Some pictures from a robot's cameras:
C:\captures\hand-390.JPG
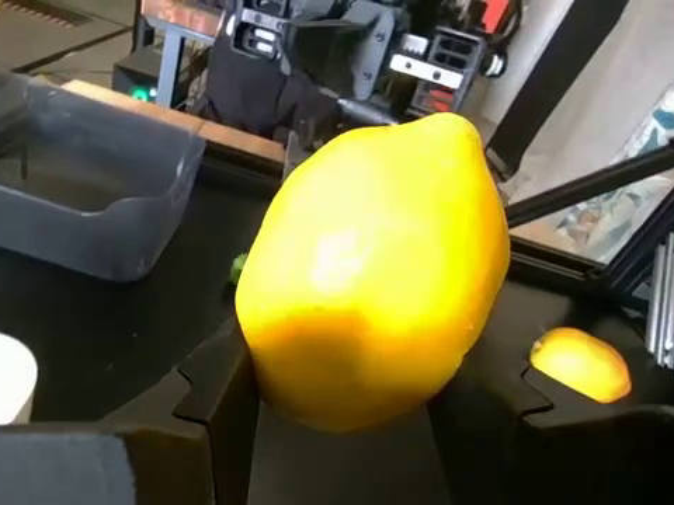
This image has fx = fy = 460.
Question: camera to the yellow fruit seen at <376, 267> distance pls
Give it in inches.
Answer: about 2.9 in

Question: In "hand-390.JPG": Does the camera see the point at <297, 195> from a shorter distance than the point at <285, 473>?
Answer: yes

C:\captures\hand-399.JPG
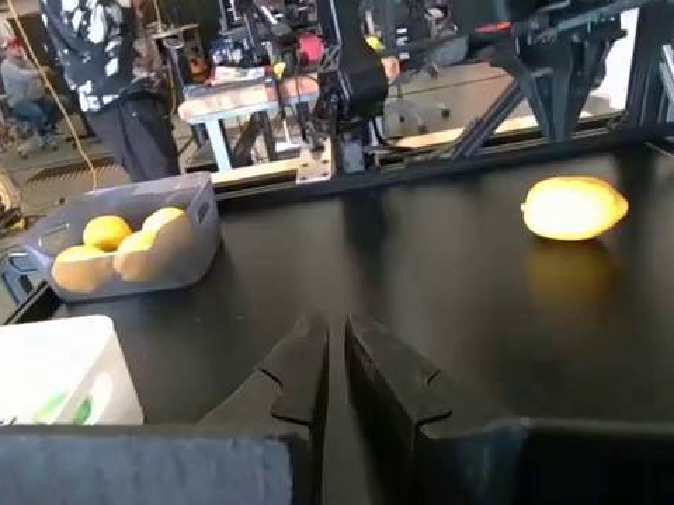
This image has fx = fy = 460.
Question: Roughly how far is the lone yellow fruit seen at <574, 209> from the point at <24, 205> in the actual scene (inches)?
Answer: about 160.9 in

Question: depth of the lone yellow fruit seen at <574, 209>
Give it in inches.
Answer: about 16.2 in

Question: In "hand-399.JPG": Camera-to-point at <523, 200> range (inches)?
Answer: about 20.4 in

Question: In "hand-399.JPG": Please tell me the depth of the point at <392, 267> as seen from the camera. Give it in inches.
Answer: about 17.5 in

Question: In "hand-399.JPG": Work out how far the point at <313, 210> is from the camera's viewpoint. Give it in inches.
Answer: about 23.0 in

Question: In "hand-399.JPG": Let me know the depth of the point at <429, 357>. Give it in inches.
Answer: about 13.2 in

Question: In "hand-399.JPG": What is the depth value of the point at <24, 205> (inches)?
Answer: about 135.5 in

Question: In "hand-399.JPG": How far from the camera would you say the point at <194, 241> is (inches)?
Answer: about 18.2 in

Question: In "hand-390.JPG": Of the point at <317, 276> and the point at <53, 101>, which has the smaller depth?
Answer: the point at <317, 276>

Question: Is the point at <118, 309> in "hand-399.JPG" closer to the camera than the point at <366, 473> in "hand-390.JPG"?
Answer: no

